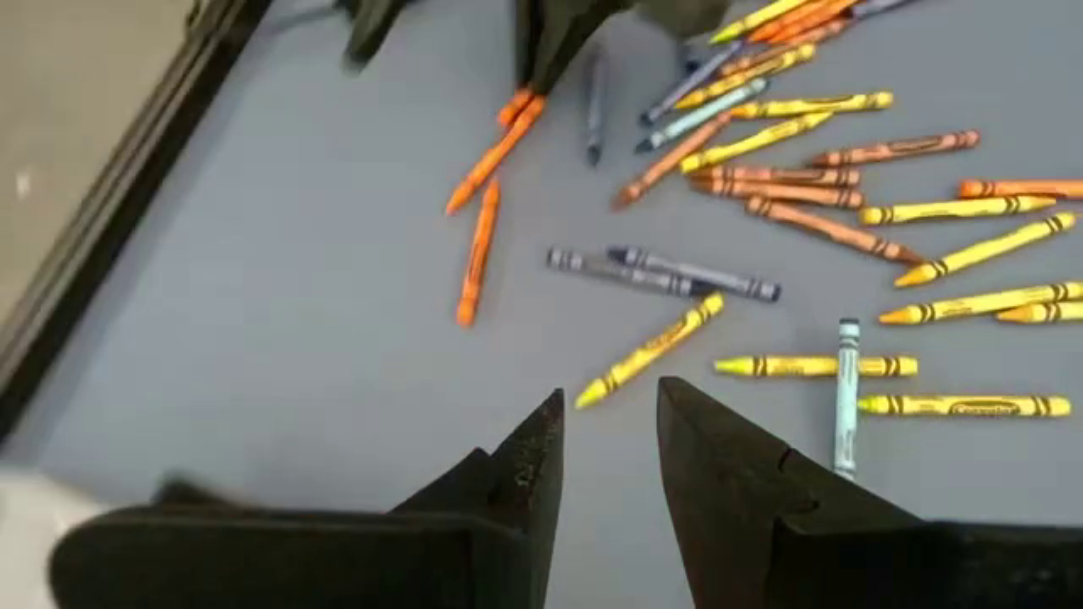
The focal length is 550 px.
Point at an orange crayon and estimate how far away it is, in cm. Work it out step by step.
Position in the image: (765, 208)
Edge pixels: (749, 202), (922, 261)
Apparent size = √((922 - 749)² + (261 - 202)²) = 183 px
True size ≈ 9.0 cm
Depth = focal length · true size / apparent size = 550 · 9.0 / 183 = 27.0 cm
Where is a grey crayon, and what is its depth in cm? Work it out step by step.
Position in the image: (569, 261)
Edge pixels: (547, 255), (712, 292)
Apparent size = √((712 - 547)² + (292 - 255)²) = 169 px
True size ≈ 9.1 cm
Depth = focal length · true size / apparent size = 550 · 9.1 / 169 = 29.6 cm
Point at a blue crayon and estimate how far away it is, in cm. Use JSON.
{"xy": [848, 323], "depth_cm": 25.7}
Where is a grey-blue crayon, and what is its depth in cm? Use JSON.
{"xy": [720, 58], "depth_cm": 34.0}
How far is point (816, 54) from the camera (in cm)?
33.6
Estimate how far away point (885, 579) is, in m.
0.04
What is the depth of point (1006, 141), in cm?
29.7
